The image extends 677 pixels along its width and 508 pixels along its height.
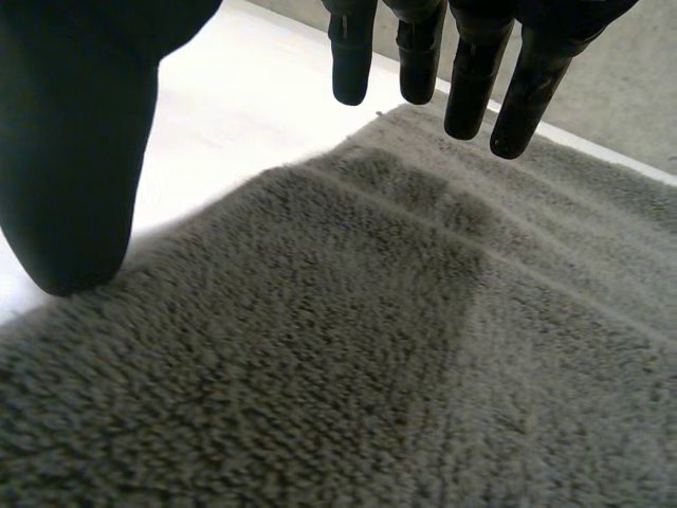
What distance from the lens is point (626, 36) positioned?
525 millimetres

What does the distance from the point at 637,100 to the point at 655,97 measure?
0.019 m

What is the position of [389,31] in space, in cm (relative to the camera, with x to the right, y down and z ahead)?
(8.4, -33.7, 63.6)

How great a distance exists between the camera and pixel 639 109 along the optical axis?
550mm

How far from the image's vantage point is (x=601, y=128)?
22.64 inches

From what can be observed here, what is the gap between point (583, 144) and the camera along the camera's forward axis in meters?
0.562

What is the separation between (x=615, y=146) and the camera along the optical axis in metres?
0.576

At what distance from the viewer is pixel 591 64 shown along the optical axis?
0.551 m

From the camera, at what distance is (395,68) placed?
582 mm

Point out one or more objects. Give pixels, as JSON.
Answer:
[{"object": "towel", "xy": [349, 350]}]

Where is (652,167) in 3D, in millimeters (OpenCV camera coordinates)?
(436, -114, 567)

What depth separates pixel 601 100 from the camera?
562 mm
